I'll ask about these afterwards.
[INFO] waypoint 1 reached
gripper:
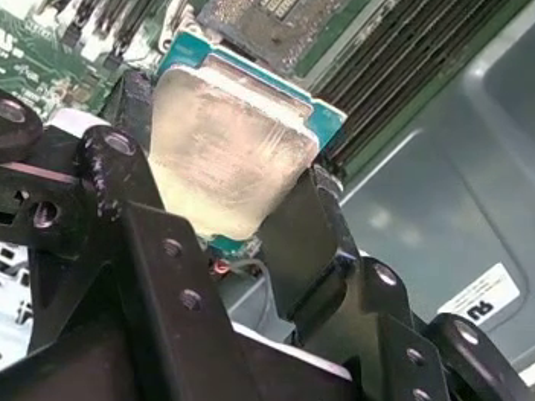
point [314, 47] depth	277 mm
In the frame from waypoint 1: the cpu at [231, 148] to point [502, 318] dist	123 mm
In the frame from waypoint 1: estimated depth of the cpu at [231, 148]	145 mm
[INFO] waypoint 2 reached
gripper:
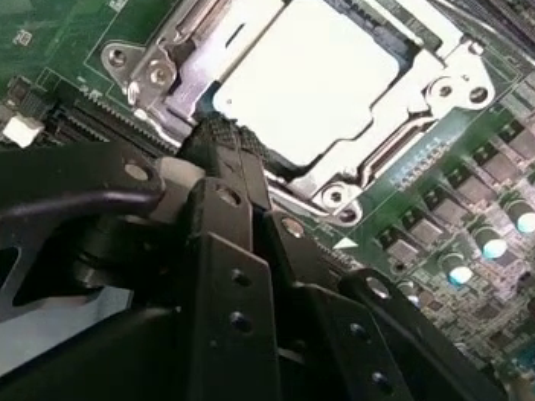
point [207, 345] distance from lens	75 mm
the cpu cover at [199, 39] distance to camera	167 mm
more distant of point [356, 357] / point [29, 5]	Point [29, 5]
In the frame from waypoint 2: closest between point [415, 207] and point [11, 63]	Point [11, 63]
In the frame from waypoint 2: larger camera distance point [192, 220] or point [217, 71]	Point [217, 71]
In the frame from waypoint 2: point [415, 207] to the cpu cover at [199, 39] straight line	95 mm
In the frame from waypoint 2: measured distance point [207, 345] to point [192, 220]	36 mm
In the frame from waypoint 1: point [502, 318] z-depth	215 mm
